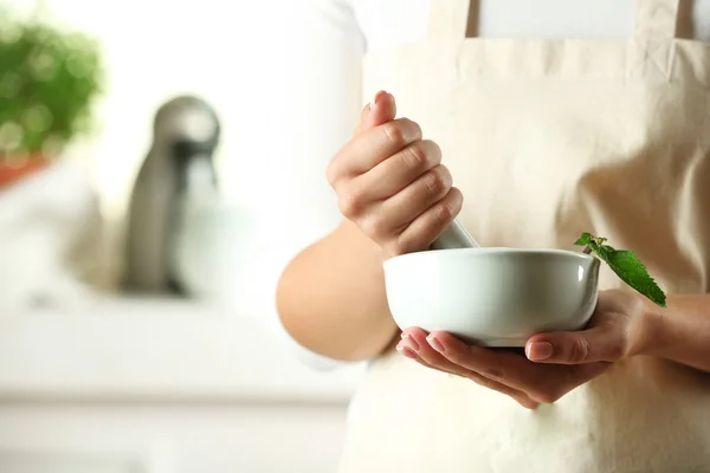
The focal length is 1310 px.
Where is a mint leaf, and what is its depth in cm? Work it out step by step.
Pixel: (625, 267)
Edge pixels: (582, 233), (665, 300)
Apparent span = √((665 − 582)² + (300 − 233)²) = 107 px
Physical span ≈ 6.6 cm
Depth = focal length × physical span / apparent span = 1310 × 6.6 / 107 = 80.8 cm
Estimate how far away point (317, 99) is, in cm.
108.4
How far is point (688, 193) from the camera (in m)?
0.98
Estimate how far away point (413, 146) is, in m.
0.81
